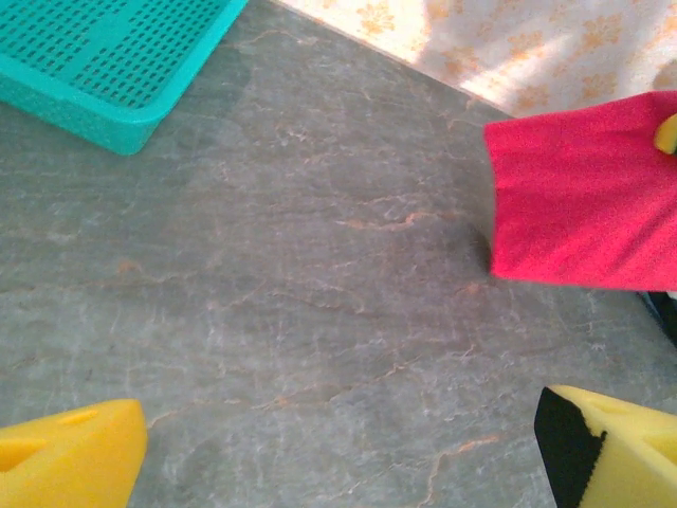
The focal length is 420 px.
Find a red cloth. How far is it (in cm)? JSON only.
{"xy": [586, 189], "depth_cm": 40.8}
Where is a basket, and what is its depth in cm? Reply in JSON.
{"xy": [99, 68], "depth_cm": 42.6}
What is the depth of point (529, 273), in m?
0.468
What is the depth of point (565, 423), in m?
0.082
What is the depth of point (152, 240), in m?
0.381
